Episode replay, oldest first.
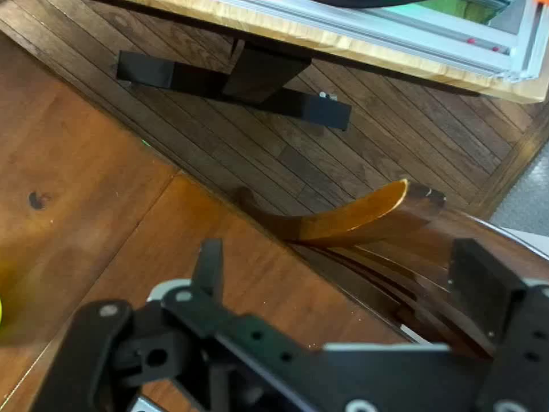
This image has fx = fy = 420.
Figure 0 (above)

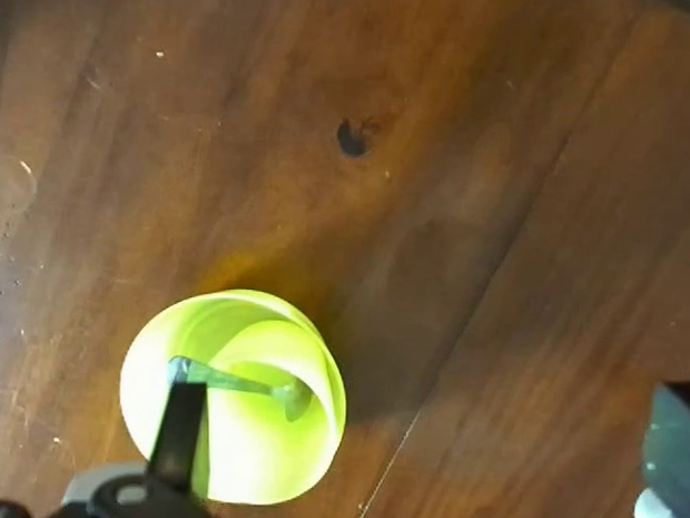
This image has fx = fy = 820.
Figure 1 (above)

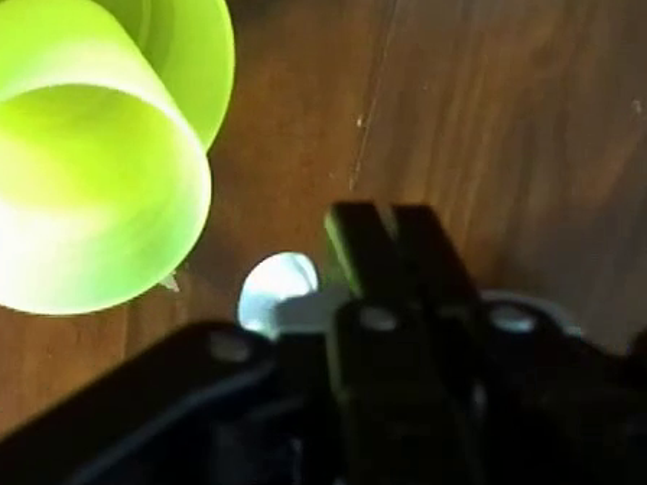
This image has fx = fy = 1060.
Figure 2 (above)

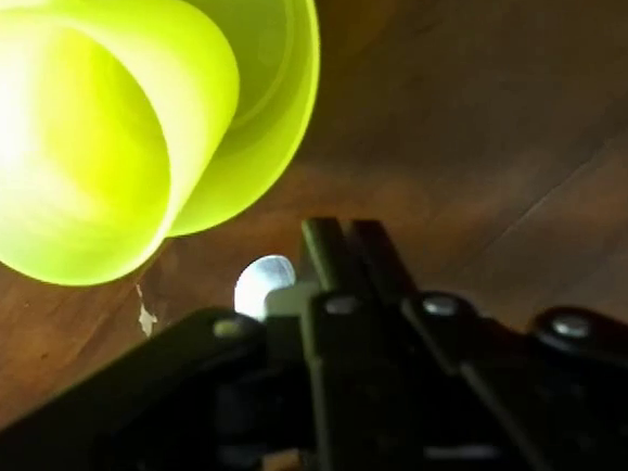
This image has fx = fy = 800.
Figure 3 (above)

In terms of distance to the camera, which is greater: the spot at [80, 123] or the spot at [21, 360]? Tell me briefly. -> The more distant is the spot at [21, 360].
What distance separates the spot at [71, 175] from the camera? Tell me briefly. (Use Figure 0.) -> Roughly 0.435 m from the viewpoint.
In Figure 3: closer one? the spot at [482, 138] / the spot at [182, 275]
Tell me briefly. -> The spot at [482, 138] is in front.
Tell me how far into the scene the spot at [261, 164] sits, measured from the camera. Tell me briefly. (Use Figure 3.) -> Its depth is about 0.245 m.
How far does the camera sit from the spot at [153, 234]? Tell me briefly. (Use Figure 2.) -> I'd estimate 0.313 m.
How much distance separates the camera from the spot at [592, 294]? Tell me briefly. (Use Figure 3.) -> 0.278 m, roughly.
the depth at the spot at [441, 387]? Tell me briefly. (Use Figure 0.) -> Its depth is about 0.087 m.
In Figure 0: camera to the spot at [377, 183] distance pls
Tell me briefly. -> It's roughly 1.373 m from the lens.
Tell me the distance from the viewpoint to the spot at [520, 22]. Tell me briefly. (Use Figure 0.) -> Roughly 0.554 m from the viewpoint.
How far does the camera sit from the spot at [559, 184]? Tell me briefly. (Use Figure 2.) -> Around 0.445 m.
